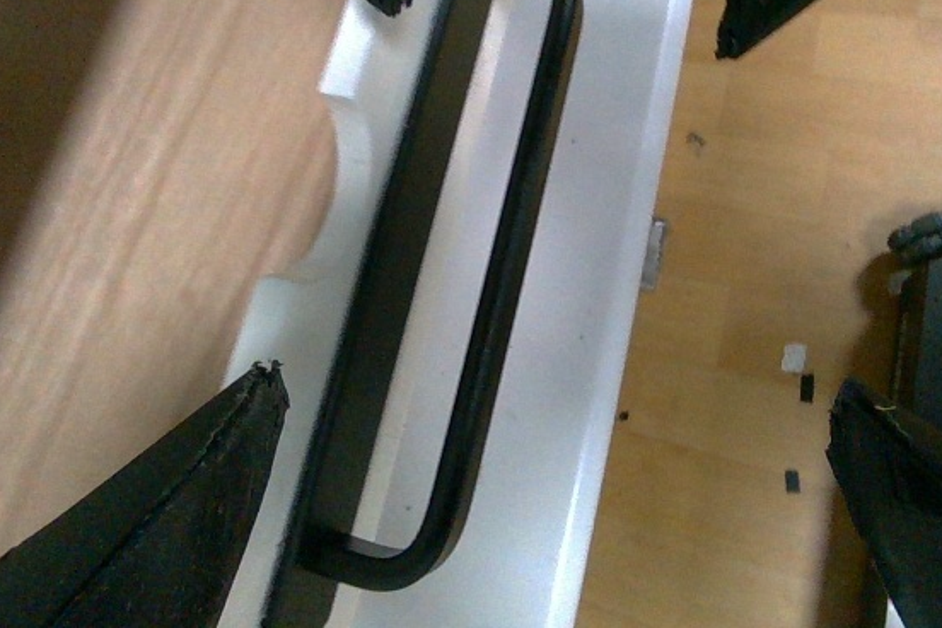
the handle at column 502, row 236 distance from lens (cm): 15.5
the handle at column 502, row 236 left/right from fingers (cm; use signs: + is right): -0.5
